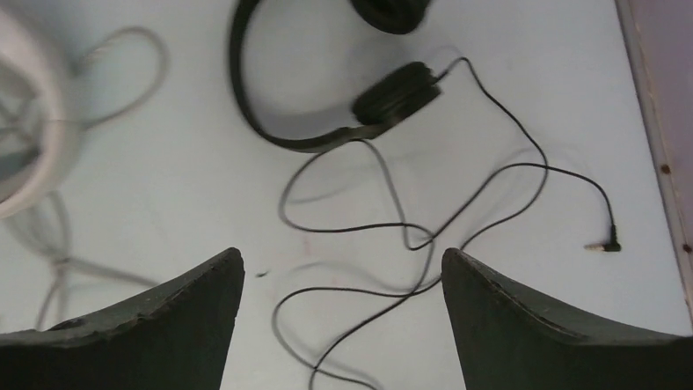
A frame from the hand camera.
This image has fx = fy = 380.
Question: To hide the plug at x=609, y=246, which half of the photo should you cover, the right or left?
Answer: right

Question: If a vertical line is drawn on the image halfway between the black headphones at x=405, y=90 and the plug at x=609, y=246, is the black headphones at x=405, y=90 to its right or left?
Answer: left

